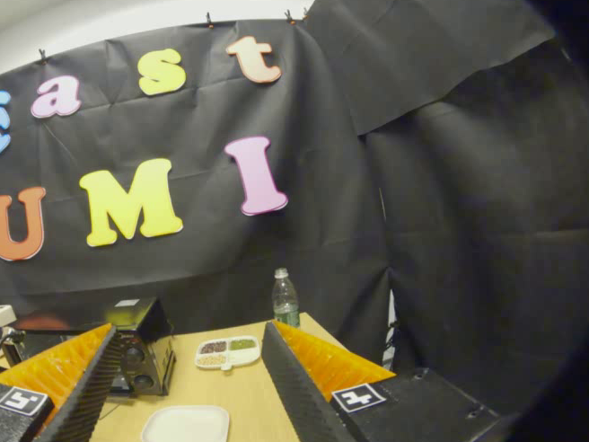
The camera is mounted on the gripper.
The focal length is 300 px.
Question: Where along the depth axis is the empty white plate near (186, 429), counting from the camera?
Answer: 34.4 centimetres

Question: What depth would a depth sensor at the camera report for the surface at (2, 135)?
Answer: 66.4 centimetres

Question: Depth ordering question: the surface at (70, 96) in front of the surface at (203, 13) relative to the camera? (yes/no)
Answer: yes

Question: From the camera, how far is the surface at (56, 72)?
Answer: 75.9 centimetres

